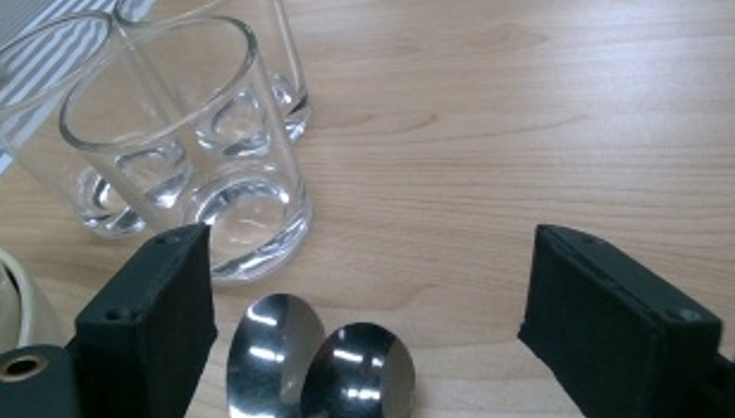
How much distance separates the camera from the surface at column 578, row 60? 26.3 centimetres.
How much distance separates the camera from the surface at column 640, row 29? 26.7 centimetres.
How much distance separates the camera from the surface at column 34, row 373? 6.1 centimetres.
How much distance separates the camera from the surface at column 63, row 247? 25.6 centimetres.
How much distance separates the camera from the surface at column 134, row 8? 23.7 centimetres.
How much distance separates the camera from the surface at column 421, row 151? 24.5 centimetres.
